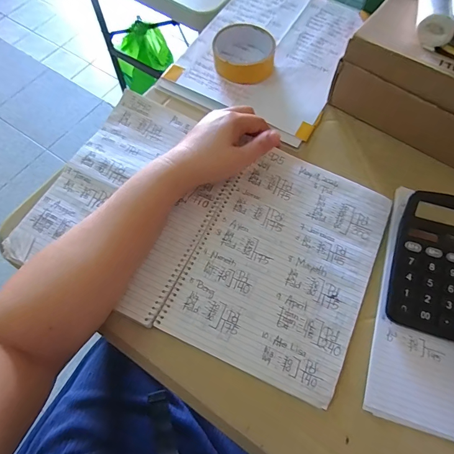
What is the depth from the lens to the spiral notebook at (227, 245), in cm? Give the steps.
Edge pixels: (63, 166), (360, 307)
Real size across the view ≈ 36.9 cm
Size in pixels = √((360 - 63)² + (307 - 166)²) = 329 px
Focal length ≈ 350 px
Depth = focal length · real size / size in pixels = 350 · 36.9 / 329 = 39.3 cm
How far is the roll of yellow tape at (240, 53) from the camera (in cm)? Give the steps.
Edge pixels: (212, 51), (275, 51)
Real size across the view ≈ 8.8 cm
Size in pixels = 275 - 212 = 63 px
Depth = focal length · real size / size in pixels = 350 · 8.8 / 63 = 48.9 cm
